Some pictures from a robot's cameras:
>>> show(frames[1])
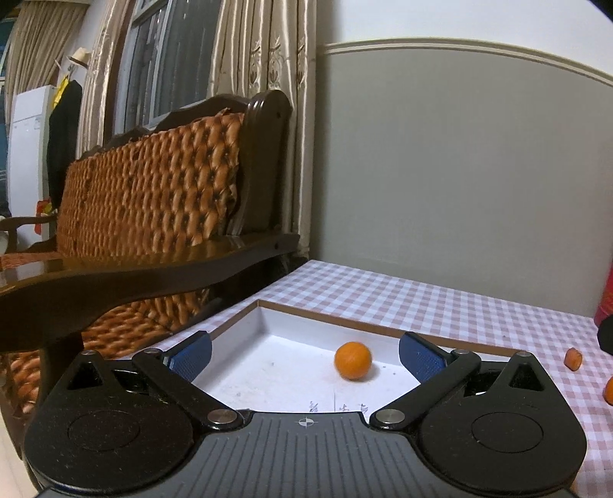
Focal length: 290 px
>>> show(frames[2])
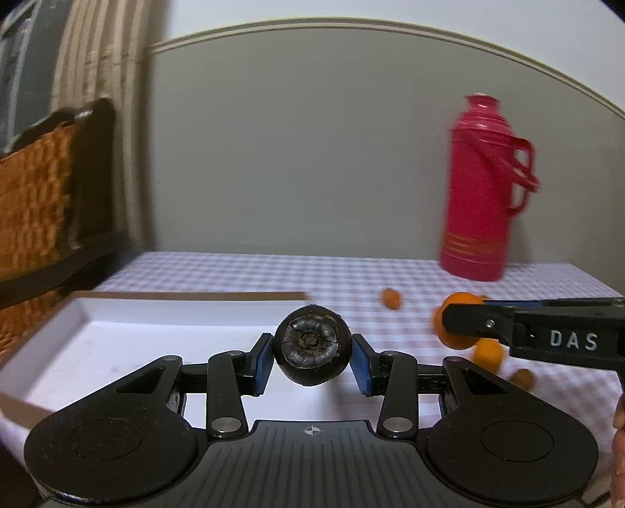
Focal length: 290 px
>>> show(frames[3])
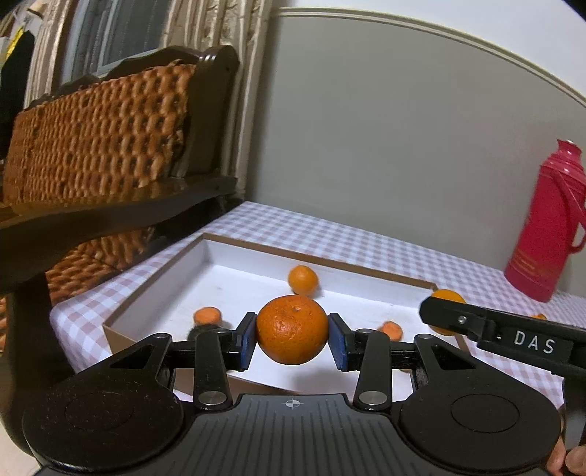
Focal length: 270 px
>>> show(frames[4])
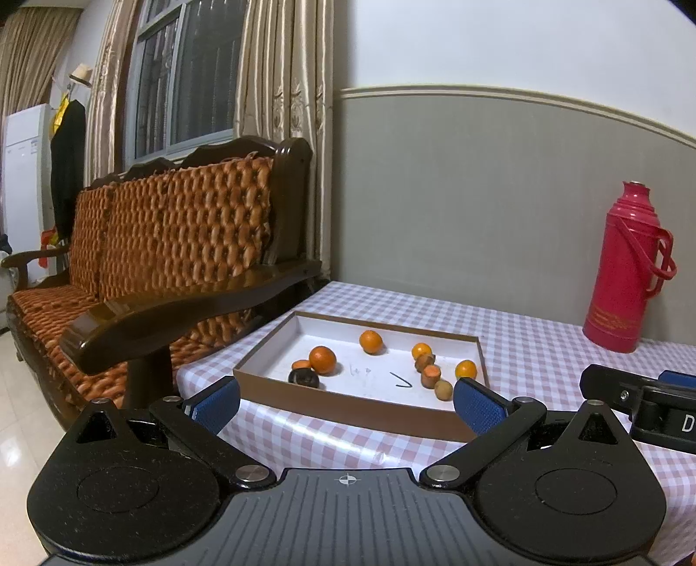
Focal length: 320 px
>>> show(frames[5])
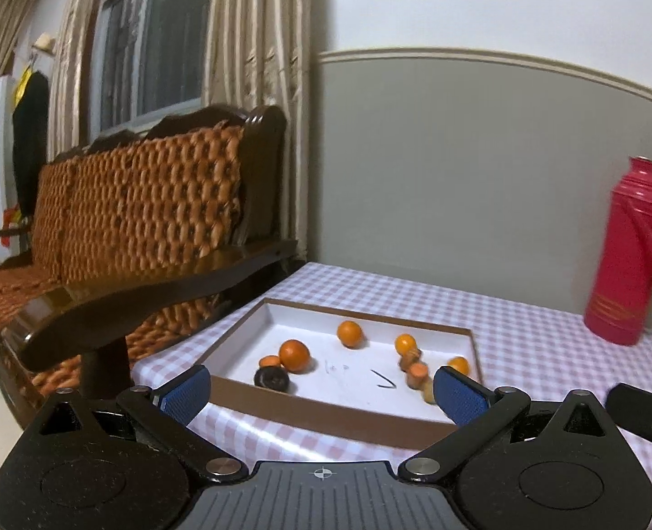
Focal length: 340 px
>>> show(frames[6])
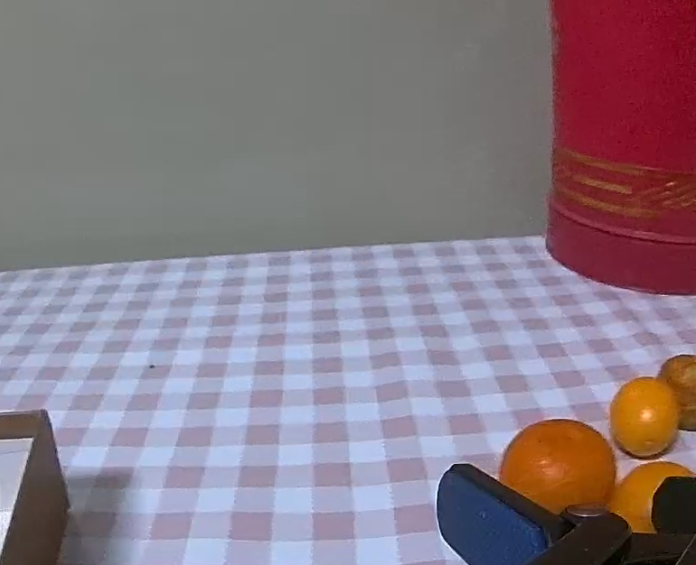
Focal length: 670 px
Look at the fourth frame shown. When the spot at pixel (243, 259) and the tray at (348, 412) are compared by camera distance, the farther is the spot at pixel (243, 259).
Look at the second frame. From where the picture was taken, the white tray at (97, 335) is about 0.294 meters away.
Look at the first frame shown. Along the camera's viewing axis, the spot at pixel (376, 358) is 0.301 meters out.
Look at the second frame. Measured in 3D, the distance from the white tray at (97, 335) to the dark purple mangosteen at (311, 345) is 0.323 meters.
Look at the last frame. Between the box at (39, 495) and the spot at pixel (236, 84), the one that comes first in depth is the box at (39, 495).
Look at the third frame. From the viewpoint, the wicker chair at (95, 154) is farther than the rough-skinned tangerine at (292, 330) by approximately 0.449 meters.
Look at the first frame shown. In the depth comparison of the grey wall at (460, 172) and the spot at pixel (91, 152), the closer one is the grey wall at (460, 172).
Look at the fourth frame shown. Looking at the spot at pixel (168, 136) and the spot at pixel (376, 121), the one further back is the spot at pixel (168, 136).
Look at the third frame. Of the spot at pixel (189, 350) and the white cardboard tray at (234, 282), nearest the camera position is the spot at pixel (189, 350).
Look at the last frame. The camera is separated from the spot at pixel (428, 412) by 0.297 meters.
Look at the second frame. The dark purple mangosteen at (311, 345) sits 0.134 meters from the camera.
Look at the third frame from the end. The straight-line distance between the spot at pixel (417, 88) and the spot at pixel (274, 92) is 0.405 meters.
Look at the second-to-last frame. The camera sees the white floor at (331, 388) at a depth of 0.398 meters.
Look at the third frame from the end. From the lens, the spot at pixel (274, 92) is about 0.786 meters away.
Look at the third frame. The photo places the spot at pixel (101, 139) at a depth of 0.573 meters.
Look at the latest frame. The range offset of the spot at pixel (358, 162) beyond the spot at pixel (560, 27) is 0.111 meters.
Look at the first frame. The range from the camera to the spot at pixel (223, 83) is 0.647 meters.
